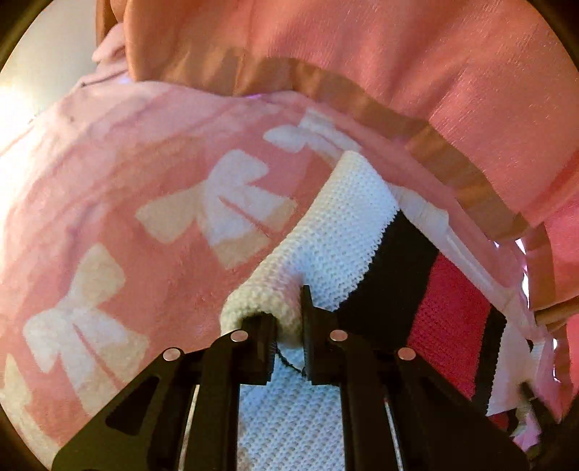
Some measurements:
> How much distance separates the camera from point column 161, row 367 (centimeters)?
6.3
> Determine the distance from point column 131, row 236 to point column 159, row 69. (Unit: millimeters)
212
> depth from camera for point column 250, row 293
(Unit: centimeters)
10.4
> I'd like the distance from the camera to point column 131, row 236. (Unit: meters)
0.135
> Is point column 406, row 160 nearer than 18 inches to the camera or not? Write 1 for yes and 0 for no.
1
